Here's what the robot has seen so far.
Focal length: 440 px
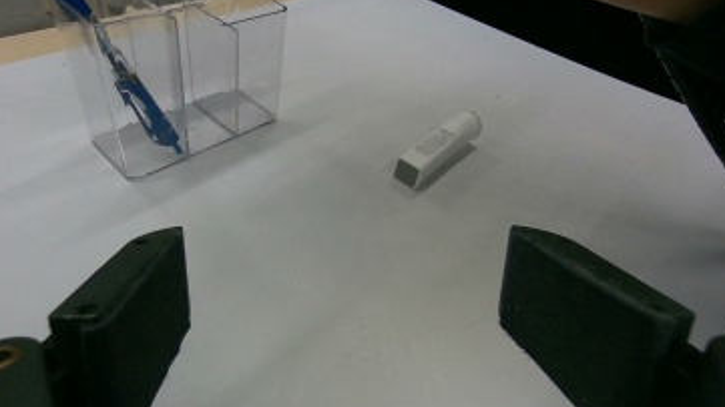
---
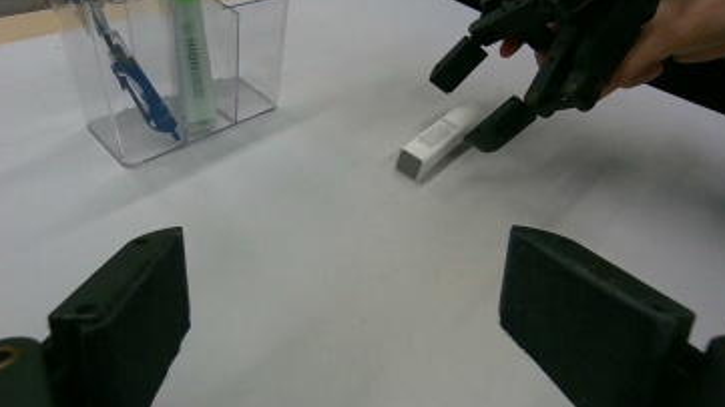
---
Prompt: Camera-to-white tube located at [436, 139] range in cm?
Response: Close to 30.2 cm.

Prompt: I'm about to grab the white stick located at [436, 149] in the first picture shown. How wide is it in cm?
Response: Best guess: 2.5 cm.

